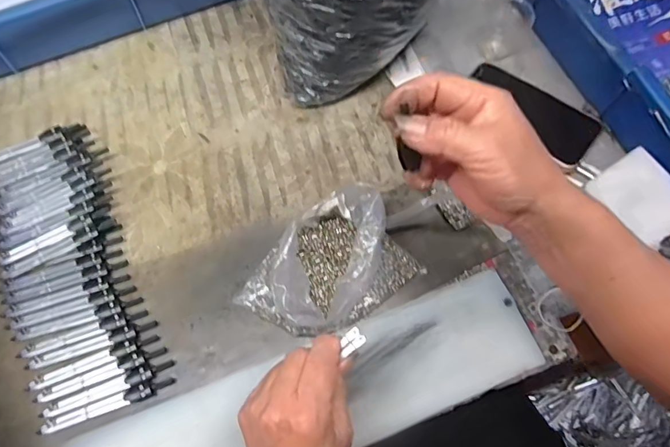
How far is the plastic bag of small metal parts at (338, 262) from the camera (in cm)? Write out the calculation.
Edge pixels: (235, 302), (381, 196)
Physical span: about 16.0 cm
Apparent span = sqrt((381 - 235)^2 + (302 - 196)^2) = 180 px
Focal length: about 450 px
Depth = focal length * physical span / apparent span = 450 * 16.0 / 180 = 40.0 cm
